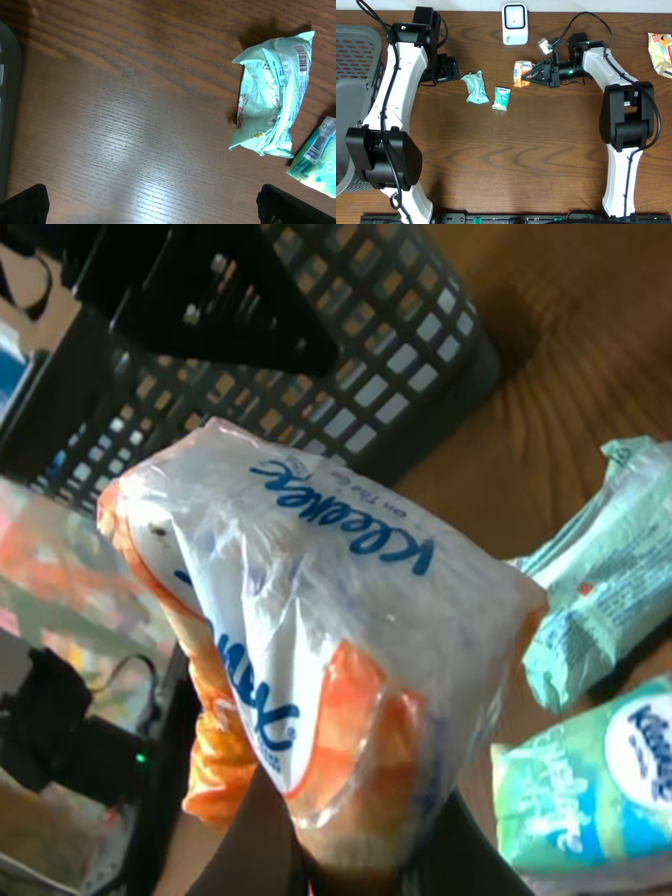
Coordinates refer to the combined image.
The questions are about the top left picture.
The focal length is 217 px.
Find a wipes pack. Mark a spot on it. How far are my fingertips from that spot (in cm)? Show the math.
Where the fingertips would meet: pixel (149, 197), depth: about 9.5 cm
Wipes pack: pixel (273, 94), depth: about 19.2 cm
Forward = object depth - fingertip depth = 19.2 - 9.5 = 9.7 cm
Right of the fingertips: about 11.0 cm
Down from the fingertips: about -5.7 cm
Total distance = sqrt(forward^2 + right^2 + down^2) = sqrt(9.7^2 + 11.0^2 + (-5.7)^2) = 15.7 cm
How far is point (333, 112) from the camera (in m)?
0.231
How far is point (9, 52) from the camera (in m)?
0.203
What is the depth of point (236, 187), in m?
0.265
